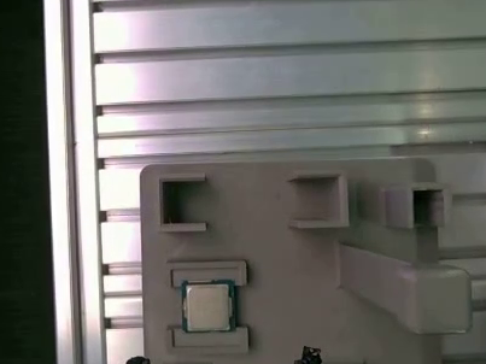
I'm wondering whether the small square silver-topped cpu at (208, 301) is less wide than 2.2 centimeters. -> No
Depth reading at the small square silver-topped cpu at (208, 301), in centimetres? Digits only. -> 33.9
